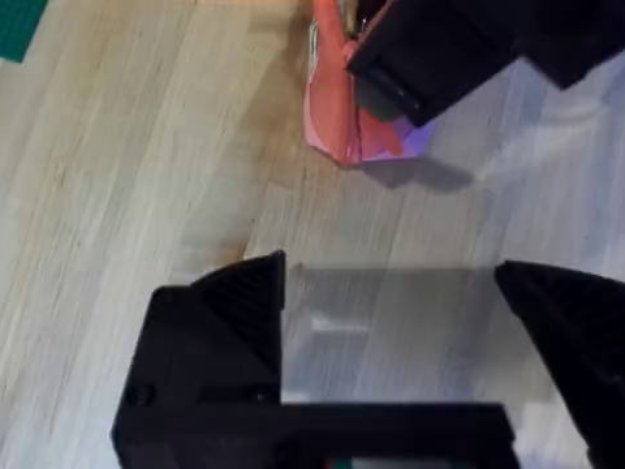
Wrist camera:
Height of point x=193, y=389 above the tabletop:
21 cm
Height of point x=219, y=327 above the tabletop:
20 cm
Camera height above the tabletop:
31 cm
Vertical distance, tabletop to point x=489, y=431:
22 cm
